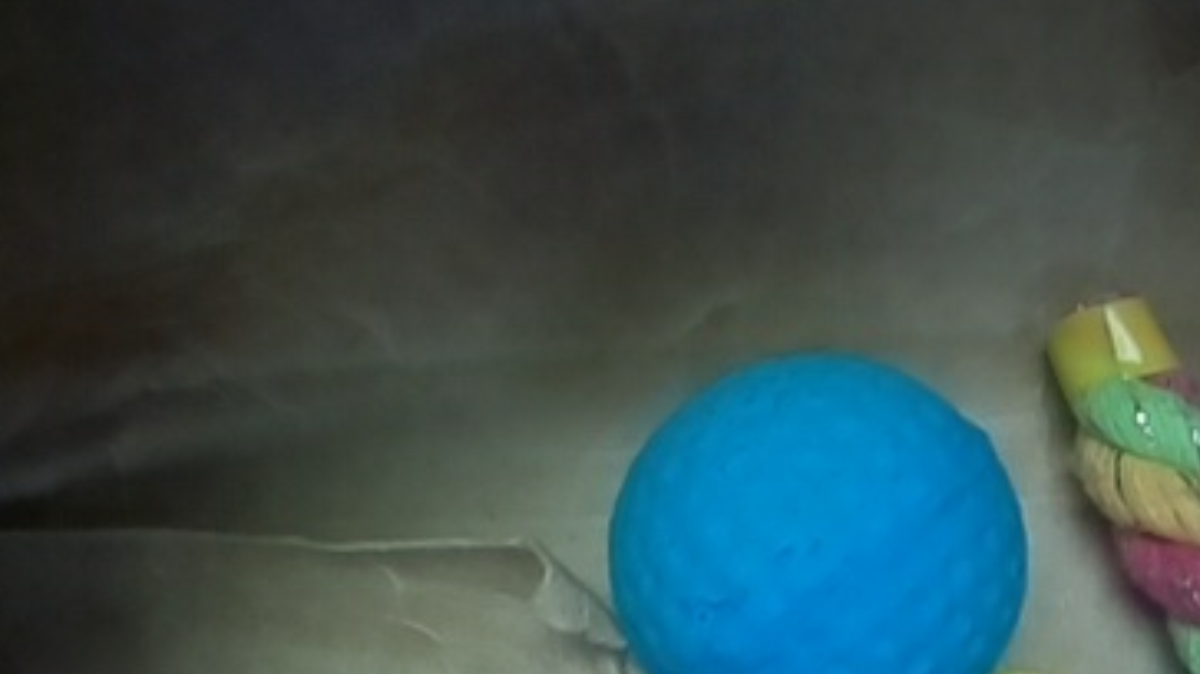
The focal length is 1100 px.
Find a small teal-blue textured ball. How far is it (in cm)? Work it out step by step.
Location: (821, 550)
Edges: (650, 444), (991, 671)
Span in pixels = √((991 − 650)² + (671 − 444)²) = 410 px
True span ≈ 3.8 cm
Distance from the camera = focal length × true span ÷ span in pixels = 1100 × 3.8 ÷ 410 = 10.2 cm
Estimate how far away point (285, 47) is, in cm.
9.2
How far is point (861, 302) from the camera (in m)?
0.132
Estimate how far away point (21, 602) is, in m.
0.131
